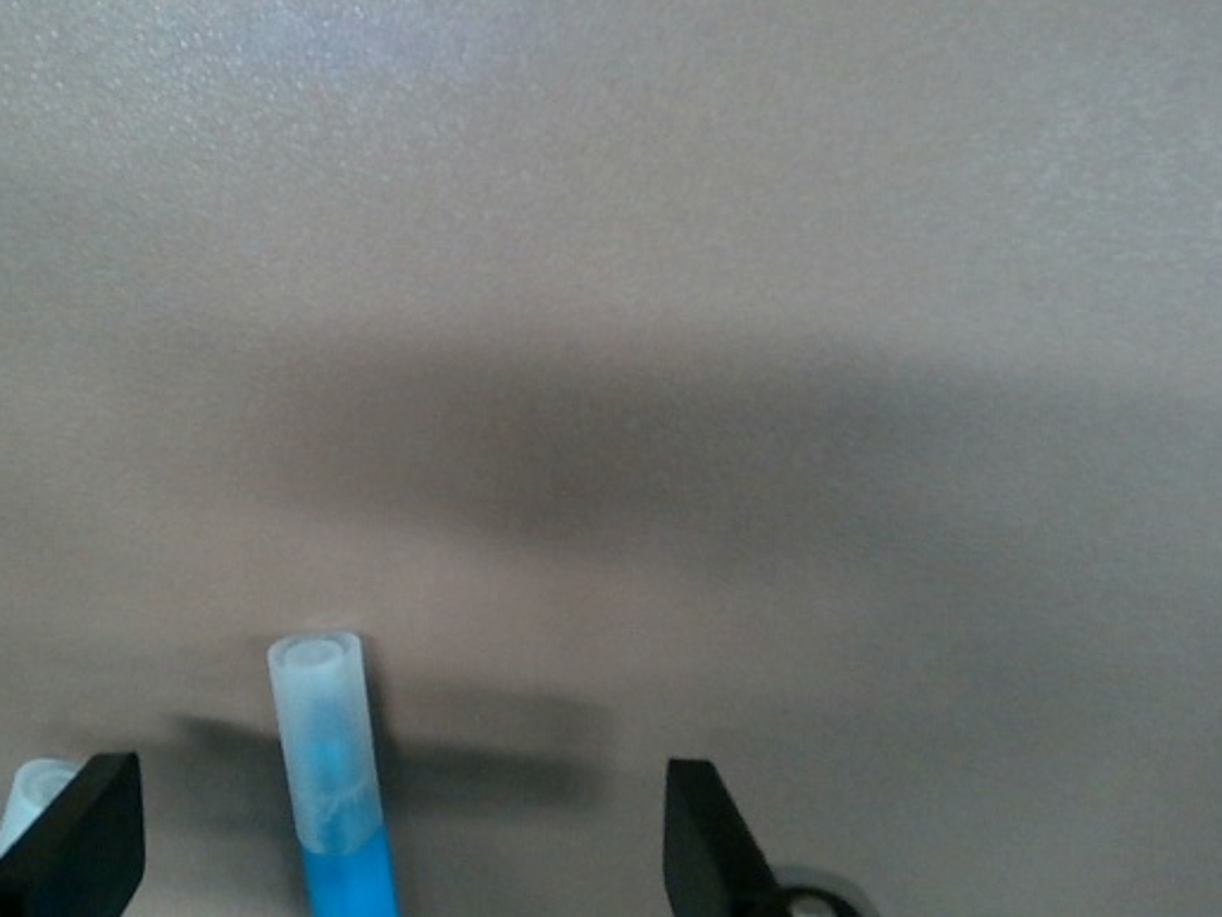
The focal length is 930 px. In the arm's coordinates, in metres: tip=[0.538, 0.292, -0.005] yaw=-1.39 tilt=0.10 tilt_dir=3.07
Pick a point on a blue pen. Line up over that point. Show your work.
Blue pen: pixel (339, 827)
Going straight down, the gripper lands at: (414, 779)
Error right in the picture ≈ -0.012 m
Error up in the picture ≈ -0.004 m
Picture right, in the arm's axes = (cos(yaw), sin(yaw)) = (cos(-1.39), sin(-1.39)) = (0.180, -0.984)
Picture up, in the arm's axes = (-sin(yaw), cos(yaw)) = (0.984, 0.180)
Move = error right × picture right + error up × picture up = -0.012 × (0.180, -0.984) + (-0.004) × (0.984, 0.180) = (-0.006, 0.011) m
Goal = tip + move = (0.538, 0.292) + (-0.006, 0.011) = (0.532, 0.303) m
Distance to move = √((-0.006)² + 0.011²) = 0.013 m
Lined up already (within 0.02 m)? 0.013 < 0.02, so yes
